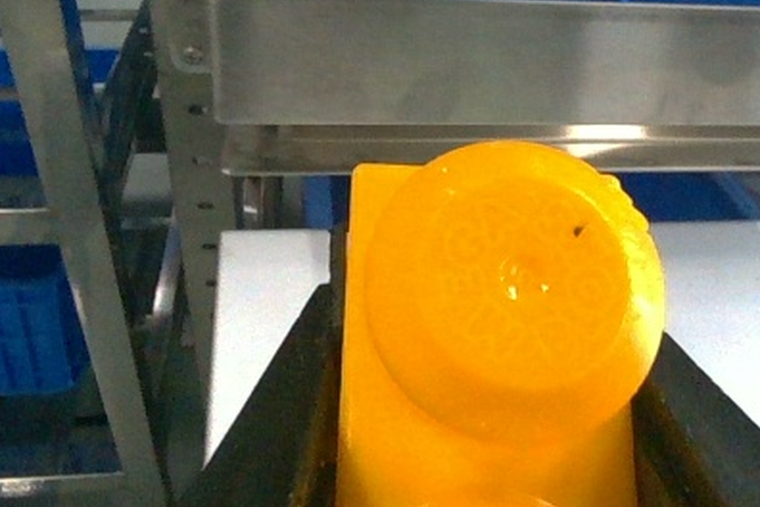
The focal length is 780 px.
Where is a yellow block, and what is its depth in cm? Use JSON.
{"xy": [503, 296], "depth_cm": 6.8}
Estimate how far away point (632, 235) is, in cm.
7.3
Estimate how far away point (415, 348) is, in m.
0.068
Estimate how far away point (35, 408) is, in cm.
93.0
